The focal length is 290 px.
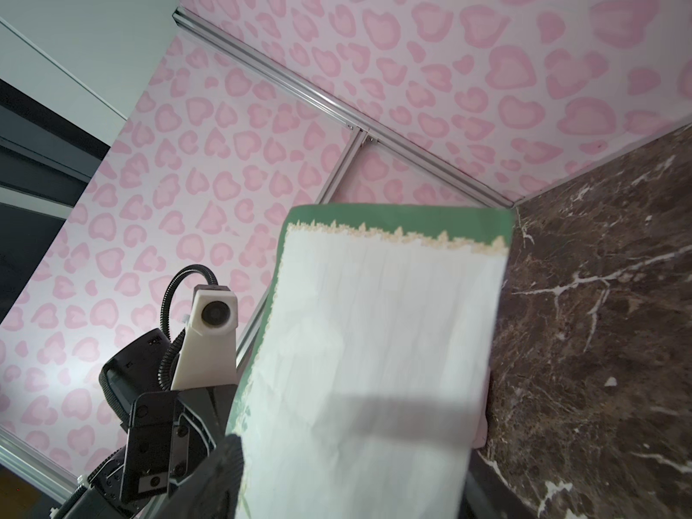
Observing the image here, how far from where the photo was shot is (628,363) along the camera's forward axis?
26.1 cm

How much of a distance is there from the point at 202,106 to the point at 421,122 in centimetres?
56.4

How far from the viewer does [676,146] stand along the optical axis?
33.1 cm

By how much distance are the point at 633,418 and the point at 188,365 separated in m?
0.359

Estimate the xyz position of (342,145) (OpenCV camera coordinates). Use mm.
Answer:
(-9, -272, 747)

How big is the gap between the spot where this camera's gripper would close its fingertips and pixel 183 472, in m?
0.172

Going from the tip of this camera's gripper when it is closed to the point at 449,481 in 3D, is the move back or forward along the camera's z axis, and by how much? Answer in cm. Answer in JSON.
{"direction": "back", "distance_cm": 2.2}

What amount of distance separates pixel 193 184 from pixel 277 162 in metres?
0.220

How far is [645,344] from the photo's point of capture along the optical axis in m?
0.256

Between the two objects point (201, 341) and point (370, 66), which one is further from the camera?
point (370, 66)

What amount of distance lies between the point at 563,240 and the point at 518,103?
8.45 inches

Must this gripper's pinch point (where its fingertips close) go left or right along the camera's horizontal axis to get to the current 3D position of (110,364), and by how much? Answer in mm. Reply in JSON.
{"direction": "left", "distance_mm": 214}

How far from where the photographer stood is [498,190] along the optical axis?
69.9 centimetres

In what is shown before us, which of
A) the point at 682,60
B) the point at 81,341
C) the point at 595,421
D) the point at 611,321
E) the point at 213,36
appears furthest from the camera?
the point at 213,36

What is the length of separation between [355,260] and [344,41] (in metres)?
0.607

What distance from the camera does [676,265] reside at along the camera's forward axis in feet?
0.874

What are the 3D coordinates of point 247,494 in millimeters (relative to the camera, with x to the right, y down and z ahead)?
(-36, 80, 105)

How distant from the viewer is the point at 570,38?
0.358 m

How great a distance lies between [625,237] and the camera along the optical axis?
1.090 ft

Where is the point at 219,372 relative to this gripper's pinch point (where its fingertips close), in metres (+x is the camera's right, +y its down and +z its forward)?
(-0.104, 0.039, 0.149)

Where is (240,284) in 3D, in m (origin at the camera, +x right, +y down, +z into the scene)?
(-0.261, 0.058, 0.716)

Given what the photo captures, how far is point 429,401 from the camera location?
7.7 centimetres

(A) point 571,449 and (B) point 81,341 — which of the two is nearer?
(A) point 571,449

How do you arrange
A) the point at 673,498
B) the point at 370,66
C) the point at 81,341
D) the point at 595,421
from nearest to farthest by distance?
the point at 673,498
the point at 595,421
the point at 370,66
the point at 81,341

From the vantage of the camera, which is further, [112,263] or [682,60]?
[112,263]

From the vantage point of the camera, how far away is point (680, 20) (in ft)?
0.965

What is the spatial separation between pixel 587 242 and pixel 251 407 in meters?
0.447
